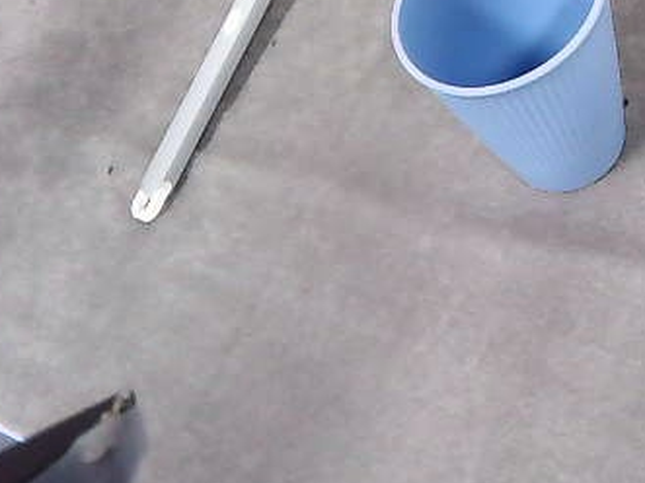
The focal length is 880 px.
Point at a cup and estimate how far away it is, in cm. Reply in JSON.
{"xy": [517, 47], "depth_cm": 40.0}
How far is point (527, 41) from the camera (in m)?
0.40
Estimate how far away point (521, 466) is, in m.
0.36
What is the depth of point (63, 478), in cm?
10.5
